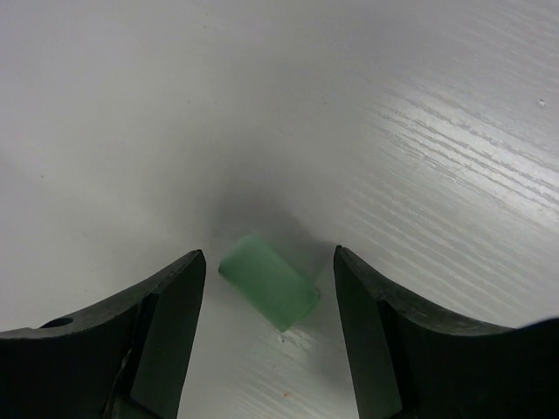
nearest pick (the short green cap-like cylinder at (269,280), pixel (37,306)): The short green cap-like cylinder at (269,280).
viewer distance to pixel (470,253): 140mm.
distance camera to pixel (21,138): 171mm.
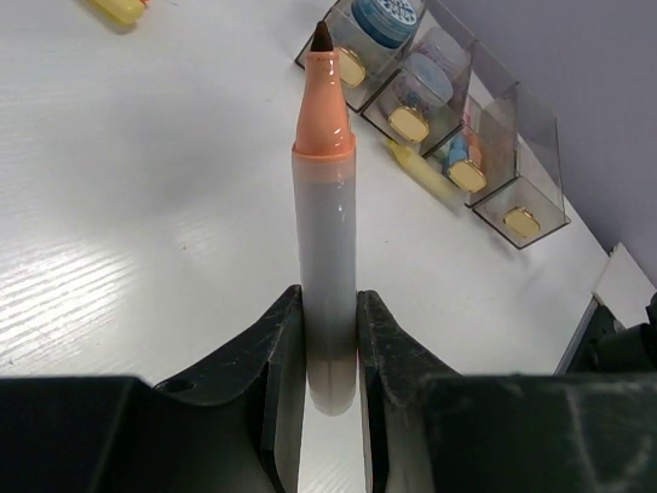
nearest pick (pixel (482,252), the pen at (327,221)): The pen at (327,221).
viewer distance to the blue-and-white tub at (391,6): 452mm.
distance camera to pixel (574,222): 653mm.
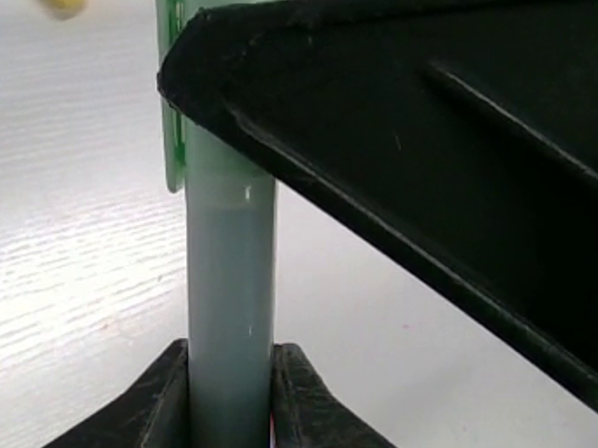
nearest pick (pixel (13,140), the green pen at (231,199)): The green pen at (231,199).
viewer distance to pixel (255,328): 108mm.
distance camera to pixel (541,54): 91mm.
